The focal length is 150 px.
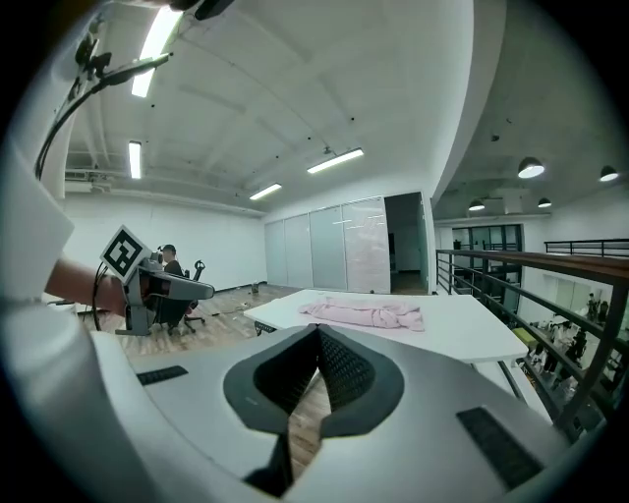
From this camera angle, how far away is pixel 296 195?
4.208 m

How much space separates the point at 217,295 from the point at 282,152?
3992mm

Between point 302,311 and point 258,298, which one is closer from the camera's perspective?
point 302,311

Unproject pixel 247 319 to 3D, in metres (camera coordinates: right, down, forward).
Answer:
(-1.131, 1.045, 2.105)

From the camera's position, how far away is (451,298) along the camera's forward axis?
64.0 cm

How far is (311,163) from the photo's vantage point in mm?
3334

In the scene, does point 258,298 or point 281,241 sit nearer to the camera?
point 258,298

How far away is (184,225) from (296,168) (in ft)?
11.167

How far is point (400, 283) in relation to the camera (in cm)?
366.2

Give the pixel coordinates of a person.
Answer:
(169, 258)

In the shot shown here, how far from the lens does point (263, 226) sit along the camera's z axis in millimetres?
5063

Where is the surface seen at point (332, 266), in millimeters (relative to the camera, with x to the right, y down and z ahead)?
(366, 321, 3726)

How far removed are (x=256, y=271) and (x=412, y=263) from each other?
5482 millimetres

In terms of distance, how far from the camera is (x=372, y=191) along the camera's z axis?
3.090m

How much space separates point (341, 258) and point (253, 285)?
2529 mm

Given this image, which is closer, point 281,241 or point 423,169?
point 423,169

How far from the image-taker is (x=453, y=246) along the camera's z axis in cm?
402.8

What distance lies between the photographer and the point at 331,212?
3.681 meters
